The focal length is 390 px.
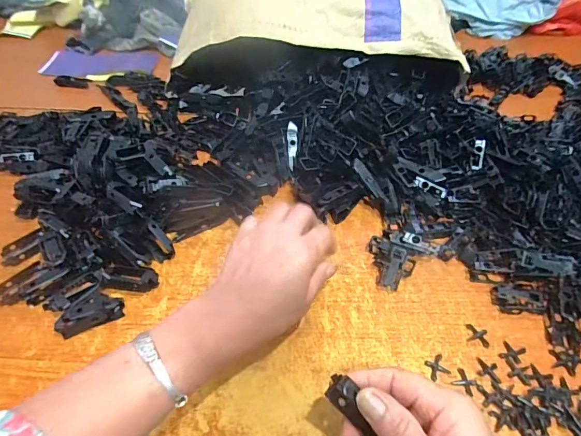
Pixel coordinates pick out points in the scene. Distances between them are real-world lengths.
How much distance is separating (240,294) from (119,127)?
0.381 m

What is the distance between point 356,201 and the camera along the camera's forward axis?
0.474 m

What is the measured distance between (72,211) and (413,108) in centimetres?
45.9

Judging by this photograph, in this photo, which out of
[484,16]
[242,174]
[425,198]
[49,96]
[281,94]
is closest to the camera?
[425,198]

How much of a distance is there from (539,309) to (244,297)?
10.88 inches

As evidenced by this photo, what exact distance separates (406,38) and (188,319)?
1.628ft

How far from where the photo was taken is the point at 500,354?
0.337 meters

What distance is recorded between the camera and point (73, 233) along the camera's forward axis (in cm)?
41.5

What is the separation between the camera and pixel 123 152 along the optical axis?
0.452m

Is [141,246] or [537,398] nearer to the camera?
[537,398]

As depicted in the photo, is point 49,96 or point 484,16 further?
point 484,16

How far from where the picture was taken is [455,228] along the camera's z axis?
1.407 ft

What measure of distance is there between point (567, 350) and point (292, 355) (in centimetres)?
23.6

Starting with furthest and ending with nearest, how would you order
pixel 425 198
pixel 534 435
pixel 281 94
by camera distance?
pixel 281 94, pixel 425 198, pixel 534 435

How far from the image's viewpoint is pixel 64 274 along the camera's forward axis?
382mm

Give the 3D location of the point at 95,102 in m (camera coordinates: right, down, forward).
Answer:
(-0.324, -0.192, 0.651)

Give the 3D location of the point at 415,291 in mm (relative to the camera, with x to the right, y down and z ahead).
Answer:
(123, 72, 387)

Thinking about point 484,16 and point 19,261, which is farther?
point 484,16

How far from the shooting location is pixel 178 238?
0.438m

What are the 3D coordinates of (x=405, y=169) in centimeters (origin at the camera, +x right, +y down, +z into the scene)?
(13.8, -5.8, 47.2)

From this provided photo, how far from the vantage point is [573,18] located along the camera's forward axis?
90.2 centimetres

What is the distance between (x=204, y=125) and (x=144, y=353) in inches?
16.13

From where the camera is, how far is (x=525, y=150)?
1.496 ft
